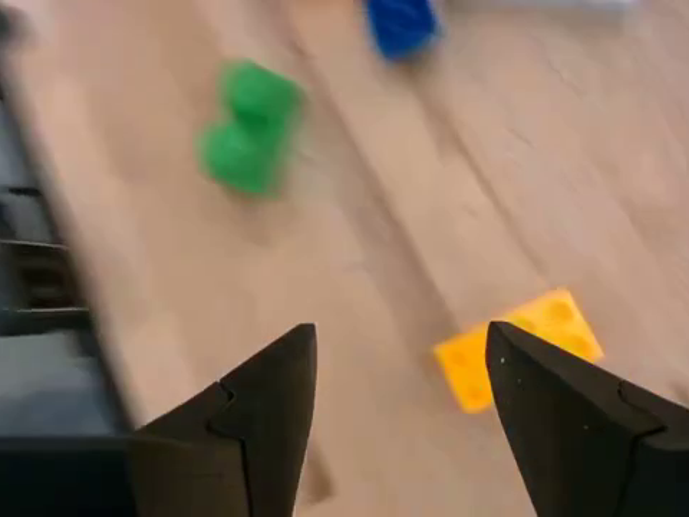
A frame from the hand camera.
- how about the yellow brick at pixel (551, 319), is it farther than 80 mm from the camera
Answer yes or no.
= Yes
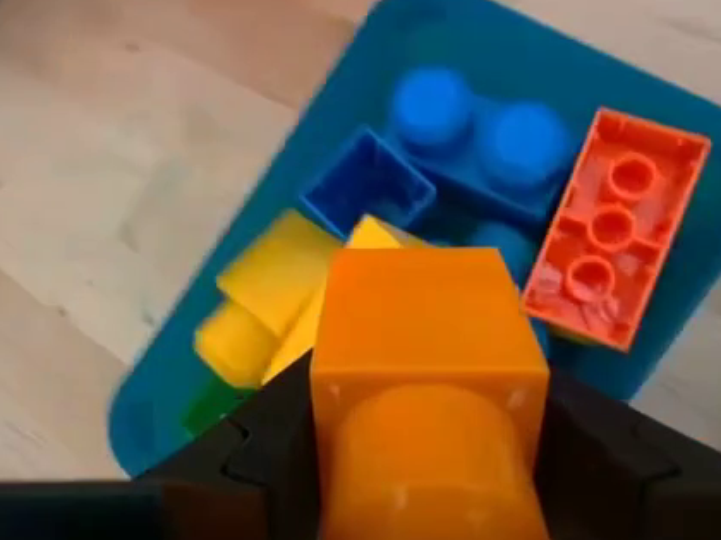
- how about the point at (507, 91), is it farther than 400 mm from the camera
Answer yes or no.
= No
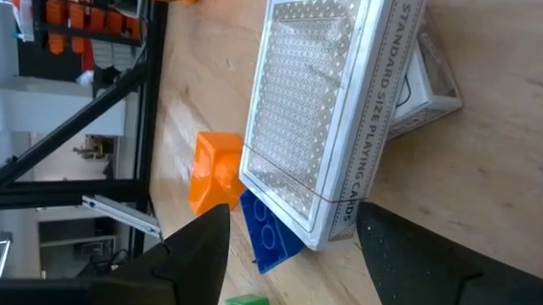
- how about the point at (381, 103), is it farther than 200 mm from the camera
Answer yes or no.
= No
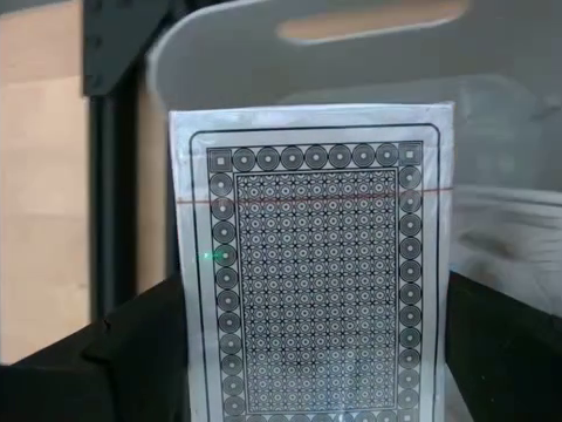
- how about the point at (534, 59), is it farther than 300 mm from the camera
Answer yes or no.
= No
